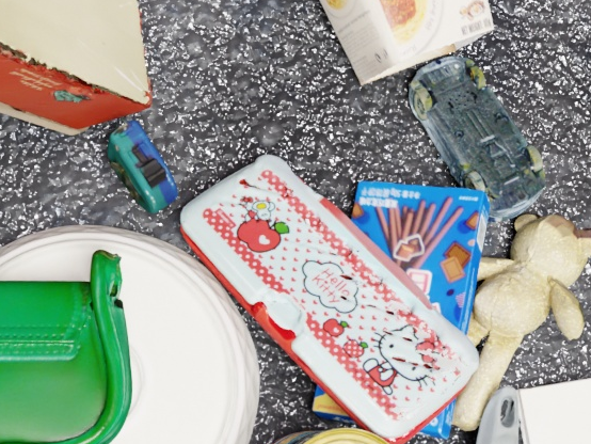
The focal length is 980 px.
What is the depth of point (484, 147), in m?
0.648
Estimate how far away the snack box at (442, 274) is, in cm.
62.1
